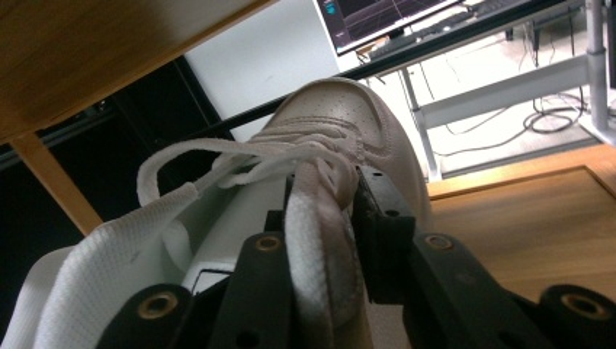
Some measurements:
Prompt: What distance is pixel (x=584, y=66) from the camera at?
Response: Somewhere near 1.41 metres.

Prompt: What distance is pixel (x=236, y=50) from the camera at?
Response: Somewhere near 1.56 metres.

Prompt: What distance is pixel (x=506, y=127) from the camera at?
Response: Somewhere near 1.87 metres.

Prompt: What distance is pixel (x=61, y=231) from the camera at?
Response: Somewhere near 1.14 metres.

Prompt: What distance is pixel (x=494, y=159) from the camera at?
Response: Somewhere near 1.67 metres.

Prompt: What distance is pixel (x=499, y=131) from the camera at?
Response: Somewhere near 1.87 metres.

